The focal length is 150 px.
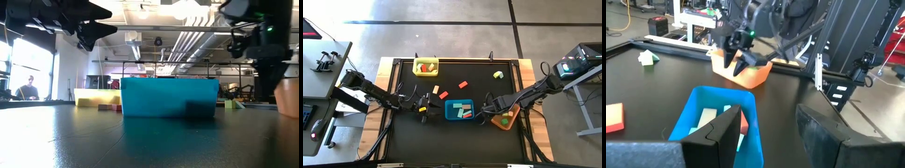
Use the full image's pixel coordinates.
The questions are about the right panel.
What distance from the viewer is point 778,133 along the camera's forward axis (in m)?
0.335

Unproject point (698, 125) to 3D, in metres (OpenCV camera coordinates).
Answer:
(-0.109, 0.076, 0.284)

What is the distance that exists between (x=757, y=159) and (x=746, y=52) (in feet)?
0.796

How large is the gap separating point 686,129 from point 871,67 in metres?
0.744

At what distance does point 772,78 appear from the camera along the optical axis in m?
0.584

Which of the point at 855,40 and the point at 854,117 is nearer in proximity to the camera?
the point at 854,117

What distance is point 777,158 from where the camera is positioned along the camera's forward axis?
28.1cm

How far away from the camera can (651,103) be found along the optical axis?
0.340 m

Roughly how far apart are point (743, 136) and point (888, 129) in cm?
253.9

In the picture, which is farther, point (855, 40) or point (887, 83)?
point (887, 83)

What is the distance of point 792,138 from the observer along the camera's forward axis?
0.331 meters

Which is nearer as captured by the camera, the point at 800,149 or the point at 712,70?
the point at 800,149

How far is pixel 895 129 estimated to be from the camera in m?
2.043

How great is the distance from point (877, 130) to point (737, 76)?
7.482ft

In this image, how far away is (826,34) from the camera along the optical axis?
22.80 inches

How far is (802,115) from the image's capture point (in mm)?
93

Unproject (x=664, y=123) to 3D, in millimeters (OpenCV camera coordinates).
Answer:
(-182, 76, 297)
